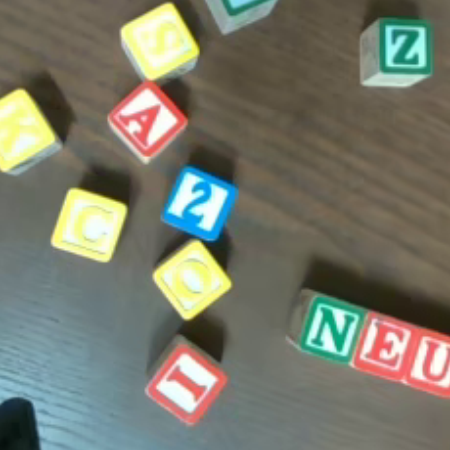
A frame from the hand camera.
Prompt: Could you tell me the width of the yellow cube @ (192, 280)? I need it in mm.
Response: 29 mm.

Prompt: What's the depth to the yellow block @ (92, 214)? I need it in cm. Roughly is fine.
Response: 31 cm.

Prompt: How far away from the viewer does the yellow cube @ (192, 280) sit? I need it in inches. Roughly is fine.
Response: 12 in.

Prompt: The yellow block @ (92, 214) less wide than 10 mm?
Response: No.

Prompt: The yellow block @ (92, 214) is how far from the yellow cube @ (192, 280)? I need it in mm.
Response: 59 mm.

